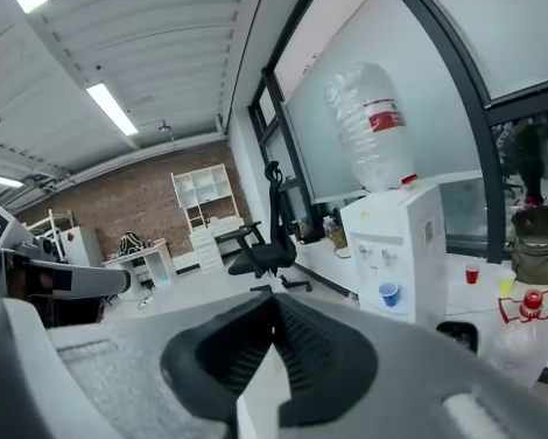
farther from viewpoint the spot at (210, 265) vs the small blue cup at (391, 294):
The spot at (210, 265).
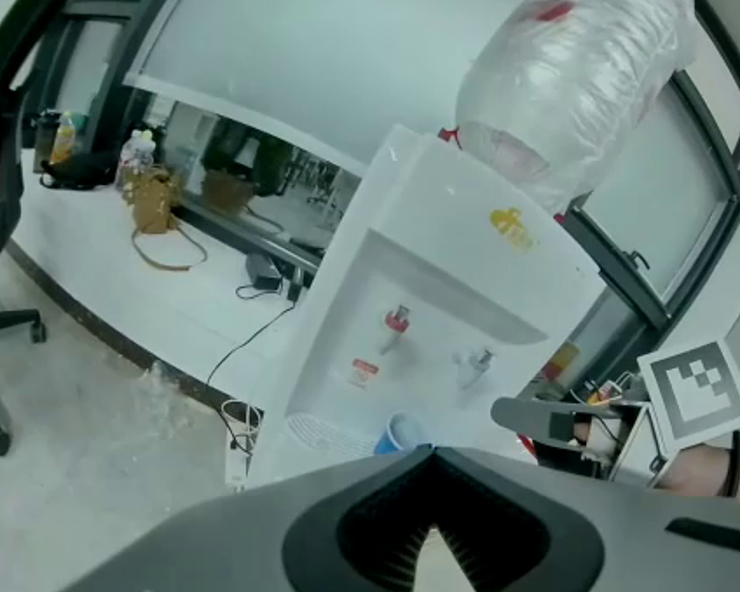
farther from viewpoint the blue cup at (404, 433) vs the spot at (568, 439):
The blue cup at (404, 433).
